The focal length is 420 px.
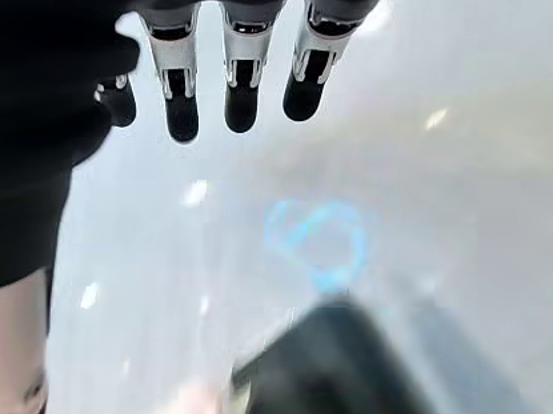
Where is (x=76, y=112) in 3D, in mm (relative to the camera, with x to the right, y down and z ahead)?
(-29, -14, 59)

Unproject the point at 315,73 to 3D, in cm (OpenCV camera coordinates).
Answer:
(1.3, -4.6, 15.1)

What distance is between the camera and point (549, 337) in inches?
6.92

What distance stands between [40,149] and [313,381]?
0.12 meters

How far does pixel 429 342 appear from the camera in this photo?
0.641 ft

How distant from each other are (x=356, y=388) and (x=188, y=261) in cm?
16.3

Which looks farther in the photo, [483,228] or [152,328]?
[152,328]

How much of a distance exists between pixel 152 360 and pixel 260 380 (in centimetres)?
15.1

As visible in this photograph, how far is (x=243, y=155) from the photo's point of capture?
0.28m

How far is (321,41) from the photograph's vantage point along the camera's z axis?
13.6cm

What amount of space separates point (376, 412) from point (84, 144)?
0.13 metres

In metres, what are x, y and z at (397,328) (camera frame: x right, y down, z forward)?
(0.054, 0.056, 0.204)

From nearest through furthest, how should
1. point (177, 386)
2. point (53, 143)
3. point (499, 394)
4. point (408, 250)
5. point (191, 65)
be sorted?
point (53, 143) < point (191, 65) < point (499, 394) < point (408, 250) < point (177, 386)

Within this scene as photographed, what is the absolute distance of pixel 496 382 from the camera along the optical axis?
0.18m

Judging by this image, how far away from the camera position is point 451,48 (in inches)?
8.95

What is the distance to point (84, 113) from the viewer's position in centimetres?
6.0

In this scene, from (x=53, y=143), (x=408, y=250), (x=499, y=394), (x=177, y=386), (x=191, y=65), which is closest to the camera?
(x=53, y=143)

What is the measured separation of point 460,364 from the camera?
188 mm

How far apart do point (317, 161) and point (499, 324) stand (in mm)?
117

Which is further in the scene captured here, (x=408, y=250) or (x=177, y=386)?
(x=177, y=386)

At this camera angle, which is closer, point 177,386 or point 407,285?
point 407,285

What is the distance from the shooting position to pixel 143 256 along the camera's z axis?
12.29 inches
